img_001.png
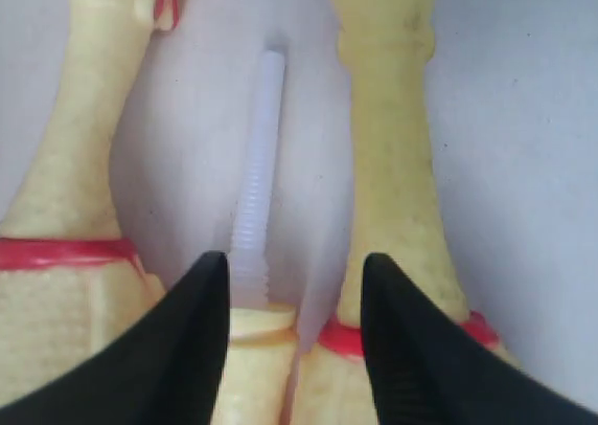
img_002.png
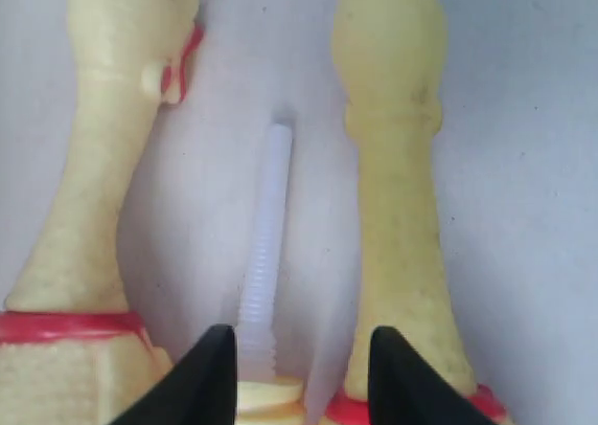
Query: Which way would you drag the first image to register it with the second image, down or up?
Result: Down.
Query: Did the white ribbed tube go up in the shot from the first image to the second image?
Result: No.
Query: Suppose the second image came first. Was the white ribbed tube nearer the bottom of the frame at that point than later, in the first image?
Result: Yes.
